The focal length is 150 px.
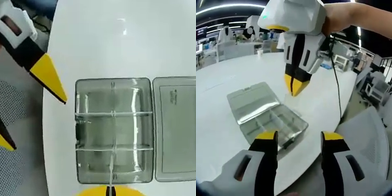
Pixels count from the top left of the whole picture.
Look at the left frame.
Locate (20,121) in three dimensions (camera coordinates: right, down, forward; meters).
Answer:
(-0.155, 0.041, 0.257)

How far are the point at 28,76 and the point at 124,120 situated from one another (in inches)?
8.37

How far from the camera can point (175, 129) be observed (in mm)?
198

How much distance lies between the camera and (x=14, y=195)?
0.20m

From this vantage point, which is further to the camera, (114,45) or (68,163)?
(114,45)

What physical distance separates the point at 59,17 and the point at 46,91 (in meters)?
0.20

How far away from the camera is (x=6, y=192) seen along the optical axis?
0.19m

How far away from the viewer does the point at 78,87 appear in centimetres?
22.8

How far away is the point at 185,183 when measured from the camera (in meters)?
0.21

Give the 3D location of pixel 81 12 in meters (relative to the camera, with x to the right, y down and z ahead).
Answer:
(-0.044, -0.218, 0.318)

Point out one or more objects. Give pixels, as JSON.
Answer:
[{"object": "thin clear divider", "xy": [110, 170]}]

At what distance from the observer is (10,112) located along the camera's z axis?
0.790ft

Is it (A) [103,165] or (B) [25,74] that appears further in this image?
(B) [25,74]

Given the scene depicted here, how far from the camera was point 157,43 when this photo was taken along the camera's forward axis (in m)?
0.28

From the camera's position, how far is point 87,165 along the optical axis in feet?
0.78

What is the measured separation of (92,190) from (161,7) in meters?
0.41

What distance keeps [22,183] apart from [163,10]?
0.52 m

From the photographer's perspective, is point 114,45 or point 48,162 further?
point 114,45
